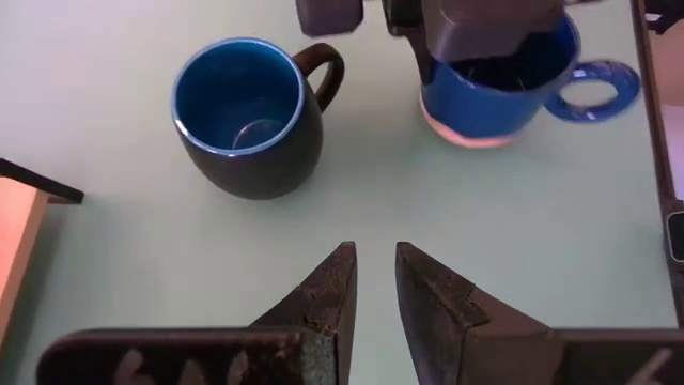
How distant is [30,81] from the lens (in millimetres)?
342

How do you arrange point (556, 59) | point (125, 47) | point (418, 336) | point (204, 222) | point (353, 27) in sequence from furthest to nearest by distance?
point (125, 47) → point (204, 222) → point (556, 59) → point (353, 27) → point (418, 336)

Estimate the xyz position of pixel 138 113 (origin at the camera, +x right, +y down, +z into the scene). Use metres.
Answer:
(-0.203, -0.080, 0.336)

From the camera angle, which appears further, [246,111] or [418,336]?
[246,111]

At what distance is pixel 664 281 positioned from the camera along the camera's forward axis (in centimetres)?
30.8

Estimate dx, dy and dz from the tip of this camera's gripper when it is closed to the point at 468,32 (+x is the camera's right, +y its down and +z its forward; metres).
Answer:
(0.048, -0.096, 0.053)

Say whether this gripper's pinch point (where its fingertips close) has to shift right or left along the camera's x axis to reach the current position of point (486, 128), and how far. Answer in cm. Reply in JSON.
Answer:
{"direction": "right", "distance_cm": 10.4}

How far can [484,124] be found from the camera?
0.899ft

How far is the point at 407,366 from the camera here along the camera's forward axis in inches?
11.15

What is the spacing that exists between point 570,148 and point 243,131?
31.6 centimetres

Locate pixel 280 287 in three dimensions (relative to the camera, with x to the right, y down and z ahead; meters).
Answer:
(-0.055, 0.078, 0.297)

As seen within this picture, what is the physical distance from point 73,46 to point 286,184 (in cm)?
29.4

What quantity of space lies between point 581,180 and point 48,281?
1.614 ft

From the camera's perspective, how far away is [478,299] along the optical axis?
6.8 centimetres

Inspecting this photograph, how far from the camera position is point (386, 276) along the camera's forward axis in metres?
0.30

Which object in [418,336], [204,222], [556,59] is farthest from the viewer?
[204,222]

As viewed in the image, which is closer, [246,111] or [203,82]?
[203,82]

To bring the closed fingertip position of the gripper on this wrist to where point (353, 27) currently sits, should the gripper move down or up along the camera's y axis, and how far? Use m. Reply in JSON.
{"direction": "up", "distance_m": 0.124}

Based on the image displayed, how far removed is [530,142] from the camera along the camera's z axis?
13.46 inches

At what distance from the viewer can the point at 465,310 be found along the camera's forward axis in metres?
0.06

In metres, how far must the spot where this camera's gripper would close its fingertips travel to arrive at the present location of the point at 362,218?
0.21

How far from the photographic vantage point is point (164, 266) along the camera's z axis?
29.8cm

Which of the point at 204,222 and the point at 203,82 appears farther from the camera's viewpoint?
the point at 204,222

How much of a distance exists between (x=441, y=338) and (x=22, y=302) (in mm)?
367

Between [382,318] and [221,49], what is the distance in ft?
0.78

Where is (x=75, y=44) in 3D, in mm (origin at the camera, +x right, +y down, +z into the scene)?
(-280, -157, 355)

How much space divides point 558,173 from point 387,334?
8.84 inches
